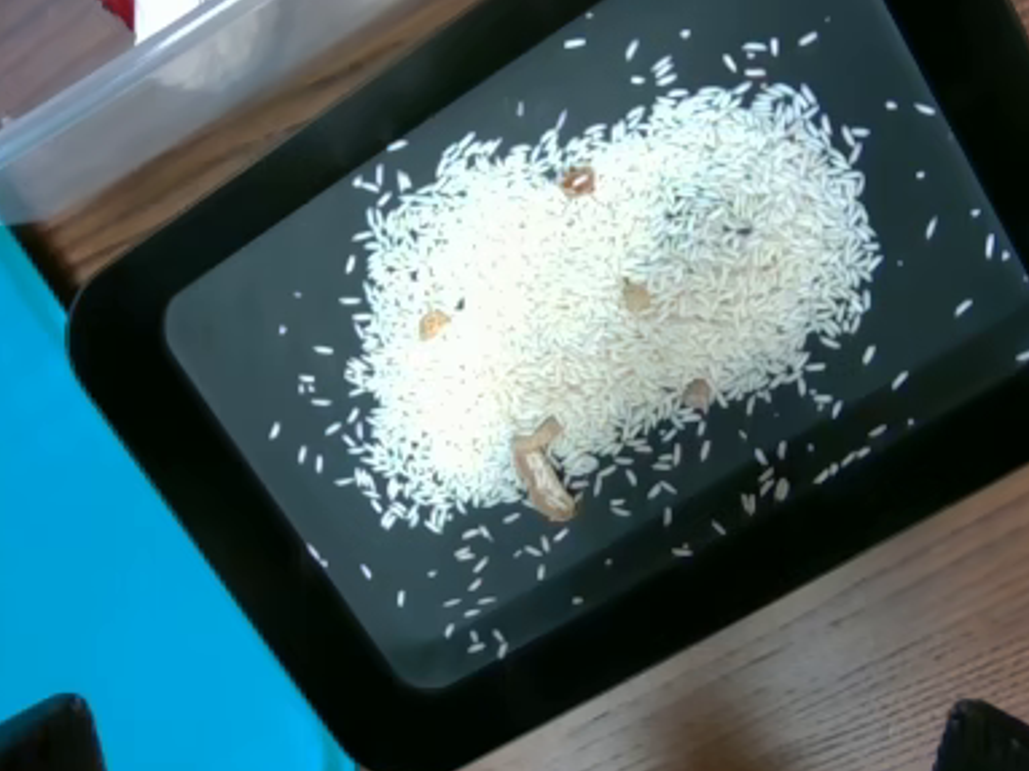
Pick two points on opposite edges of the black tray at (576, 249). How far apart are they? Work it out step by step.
Real size ~ 19.9 cm
Endpoints: (455, 25), (765, 599)
Size in the image = sqrt((765 - 455)**2 + (599 - 25)**2) = 652 px
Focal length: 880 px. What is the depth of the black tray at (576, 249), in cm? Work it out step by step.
Distance = focal length * real size / size in the image = 880 * 19.9 / 652 = 26.9 cm
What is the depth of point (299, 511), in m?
0.305
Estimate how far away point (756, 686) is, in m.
0.312
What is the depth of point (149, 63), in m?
0.185
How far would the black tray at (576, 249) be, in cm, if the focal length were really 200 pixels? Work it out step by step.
Distance = focal length * real size / size in the image = 200 * 19.9 / 652 = 6.1 cm
